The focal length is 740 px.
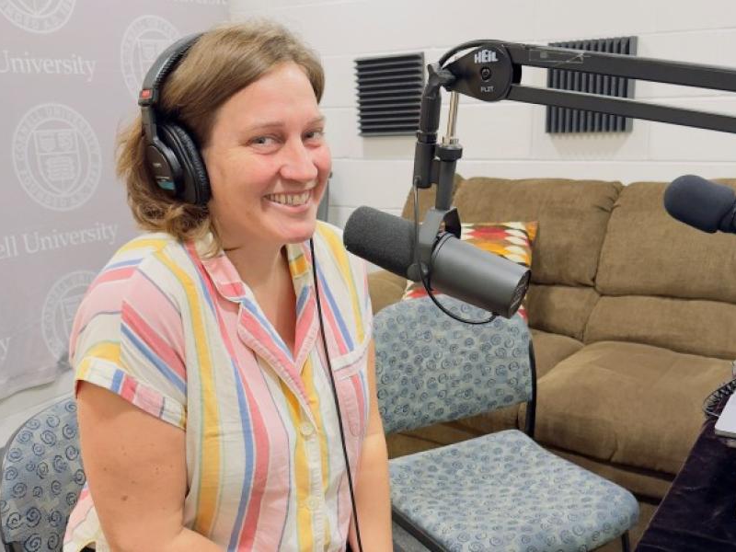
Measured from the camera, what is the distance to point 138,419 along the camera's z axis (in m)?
0.97

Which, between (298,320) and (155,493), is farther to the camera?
(298,320)

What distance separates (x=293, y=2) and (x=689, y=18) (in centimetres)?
189

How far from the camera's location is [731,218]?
3.09 ft

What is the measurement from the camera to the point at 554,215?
2.78 m

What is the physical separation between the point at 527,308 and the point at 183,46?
1.99 meters

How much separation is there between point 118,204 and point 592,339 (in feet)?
6.59

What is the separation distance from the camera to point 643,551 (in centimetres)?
95

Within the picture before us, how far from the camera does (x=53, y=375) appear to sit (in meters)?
2.94

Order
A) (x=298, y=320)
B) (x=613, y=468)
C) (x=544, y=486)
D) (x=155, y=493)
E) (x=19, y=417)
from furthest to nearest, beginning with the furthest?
(x=19, y=417), (x=613, y=468), (x=544, y=486), (x=298, y=320), (x=155, y=493)

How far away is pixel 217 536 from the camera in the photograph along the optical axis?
108cm

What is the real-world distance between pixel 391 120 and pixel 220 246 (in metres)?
2.46

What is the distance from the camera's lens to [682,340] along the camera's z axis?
8.03ft

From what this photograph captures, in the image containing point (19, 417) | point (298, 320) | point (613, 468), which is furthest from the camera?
point (19, 417)

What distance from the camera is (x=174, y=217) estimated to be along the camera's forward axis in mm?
1069

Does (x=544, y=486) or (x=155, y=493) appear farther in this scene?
(x=544, y=486)

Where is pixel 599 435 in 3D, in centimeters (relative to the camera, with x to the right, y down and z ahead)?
(66, 46, 210)

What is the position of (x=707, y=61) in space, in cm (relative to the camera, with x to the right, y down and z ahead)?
(122, -77, 263)

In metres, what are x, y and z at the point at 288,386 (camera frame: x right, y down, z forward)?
(-0.12, 0.16, 1.10)

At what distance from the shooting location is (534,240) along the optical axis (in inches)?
110

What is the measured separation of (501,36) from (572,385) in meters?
1.58

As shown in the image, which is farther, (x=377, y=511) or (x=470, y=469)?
(x=470, y=469)

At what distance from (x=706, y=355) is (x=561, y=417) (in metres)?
0.61
